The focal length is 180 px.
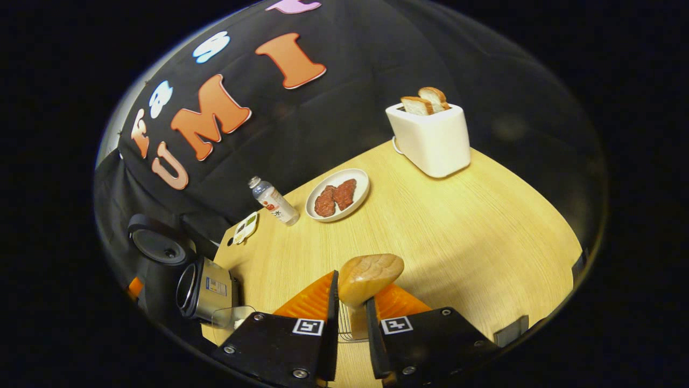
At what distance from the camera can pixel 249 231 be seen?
0.59 meters

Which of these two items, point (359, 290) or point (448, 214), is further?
point (448, 214)

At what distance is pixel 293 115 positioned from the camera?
537 mm

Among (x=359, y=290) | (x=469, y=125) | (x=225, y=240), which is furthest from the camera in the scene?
(x=225, y=240)

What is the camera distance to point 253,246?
0.51 meters

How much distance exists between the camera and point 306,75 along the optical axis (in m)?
0.44

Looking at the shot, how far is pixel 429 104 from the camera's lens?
0.25 metres

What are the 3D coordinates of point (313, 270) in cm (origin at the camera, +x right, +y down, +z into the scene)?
(-6.9, 17.3, 32.7)

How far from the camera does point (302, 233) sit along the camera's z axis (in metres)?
0.44

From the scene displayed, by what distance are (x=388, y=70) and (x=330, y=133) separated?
365 millimetres

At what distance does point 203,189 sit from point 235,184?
22.4 cm

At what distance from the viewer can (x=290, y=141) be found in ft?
1.97

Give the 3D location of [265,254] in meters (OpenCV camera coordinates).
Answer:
(-0.238, 0.191, 0.447)

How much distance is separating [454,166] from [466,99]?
47.5cm

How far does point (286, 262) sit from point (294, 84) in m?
0.63

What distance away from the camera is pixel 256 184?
41.8cm

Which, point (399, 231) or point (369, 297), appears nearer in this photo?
point (369, 297)
